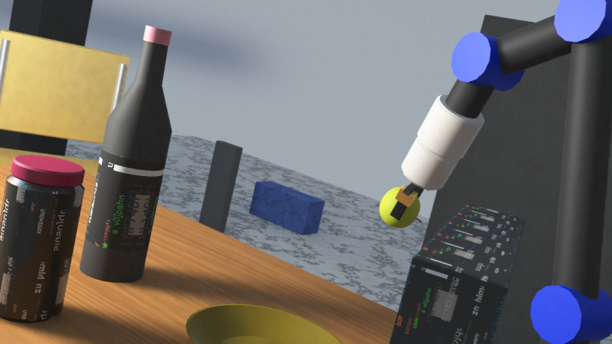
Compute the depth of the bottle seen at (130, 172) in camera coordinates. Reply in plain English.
It's roughly 77.4 cm from the lens.
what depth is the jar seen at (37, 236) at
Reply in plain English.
Around 62.7 cm.
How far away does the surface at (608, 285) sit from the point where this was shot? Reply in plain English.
Approximately 253.5 cm.
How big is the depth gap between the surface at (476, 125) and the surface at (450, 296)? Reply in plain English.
Approximately 48.6 cm.
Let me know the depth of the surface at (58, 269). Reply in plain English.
Around 64.9 cm.
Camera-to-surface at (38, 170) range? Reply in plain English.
I'd estimate 61.8 cm.
